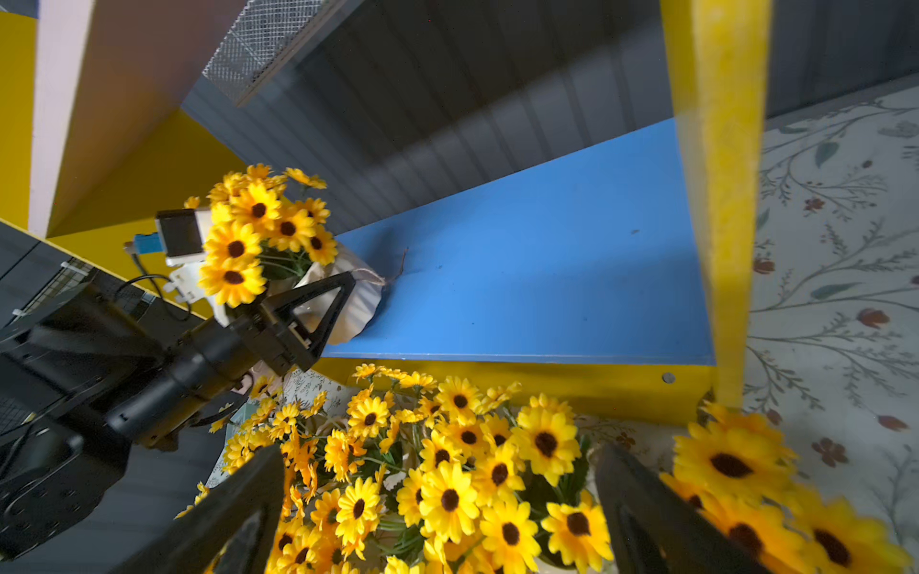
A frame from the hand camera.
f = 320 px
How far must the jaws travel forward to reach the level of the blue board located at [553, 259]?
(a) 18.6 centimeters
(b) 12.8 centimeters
a
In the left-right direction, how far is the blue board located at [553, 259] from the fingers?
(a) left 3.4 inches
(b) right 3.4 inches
b
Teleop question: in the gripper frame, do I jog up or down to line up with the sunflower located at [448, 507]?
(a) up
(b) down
b
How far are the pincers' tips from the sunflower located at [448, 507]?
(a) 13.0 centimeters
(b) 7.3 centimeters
a
